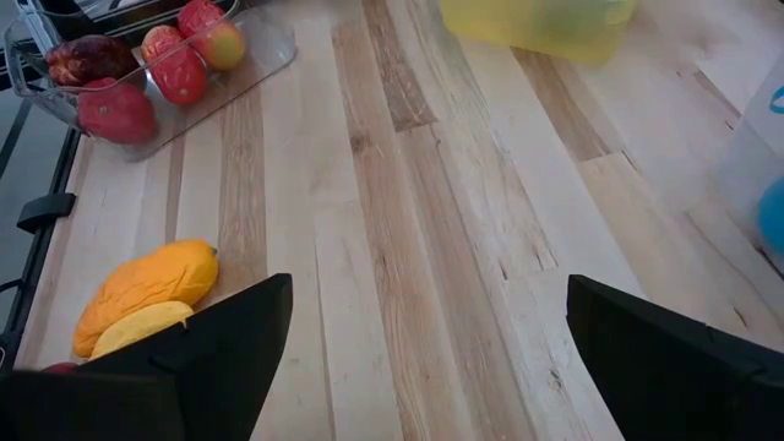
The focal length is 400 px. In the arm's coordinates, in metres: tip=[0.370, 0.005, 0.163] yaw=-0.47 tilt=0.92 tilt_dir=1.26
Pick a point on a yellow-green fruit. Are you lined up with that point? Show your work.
Yellow-green fruit: pixel (159, 316)
Where the gripper would land if it went straight down: (466, 388)
Gap right in the picture ≈ -0.206 m
Gap up in the picture ≈ 0.047 m
Picture right, in the arm's axes = (cos(yaw), sin(yaw)) = (cos(-0.47), sin(-0.47)) = (0.892, -0.453)
Picture up, in the arm's axes = (-sin(yaw), cos(yaw)) = (0.453, 0.892)
Move = gap right * picture right + gap up * picture up = -0.206 * (0.892, -0.453) + 0.047 * (0.453, 0.892) = (-0.162, 0.135) m
New position = tip + move = (0.370, 0.005) + (-0.162, 0.135) = (0.208, 0.140) m
Length of the move = sqrt((-0.162)^2 + 0.135^2) = 0.211 m
Lined up (within 0.02 m)? 0.211 >= 0.02, so no
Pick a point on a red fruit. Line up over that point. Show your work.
Red fruit: pixel (115, 109)
Where the gripper would land if it went straight down: (466, 388)
Gap right in the picture ≈ -0.313 m
Gap up in the picture ≈ 0.254 m
Picture right, in the arm's axes = (cos(yaw), sin(yaw)) = (cos(-0.47), sin(-0.47)) = (0.892, -0.453)
Picture up, in the arm's axes = (-sin(yaw), cos(yaw)) = (0.453, 0.892)
Move = gap right * picture right + gap up * picture up = -0.313 * (0.892, -0.453) + 0.254 * (0.453, 0.892) = (-0.164, 0.368) m
New position = tip + move = (0.370, 0.005) + (-0.164, 0.368) = (0.206, 0.373) m
Length of the move = sqrt((-0.164)^2 + 0.368^2) = 0.403 m
Lined up before moving (within 0.02 m)? 0.403 >= 0.02, so no
